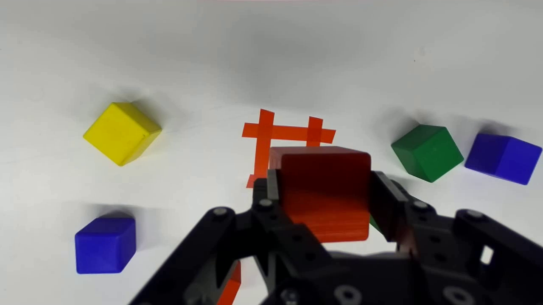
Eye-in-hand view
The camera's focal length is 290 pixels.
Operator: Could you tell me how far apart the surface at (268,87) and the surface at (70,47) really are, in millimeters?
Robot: Straight line: 232 mm.
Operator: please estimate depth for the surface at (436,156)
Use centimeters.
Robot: Maybe 34.0 cm.
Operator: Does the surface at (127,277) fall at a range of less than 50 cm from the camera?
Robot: yes
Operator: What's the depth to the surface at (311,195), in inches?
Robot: It's about 6.2 in away.
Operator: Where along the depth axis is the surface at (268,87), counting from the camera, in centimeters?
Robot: Roughly 36.0 cm from the viewpoint.
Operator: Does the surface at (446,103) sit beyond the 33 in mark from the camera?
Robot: no
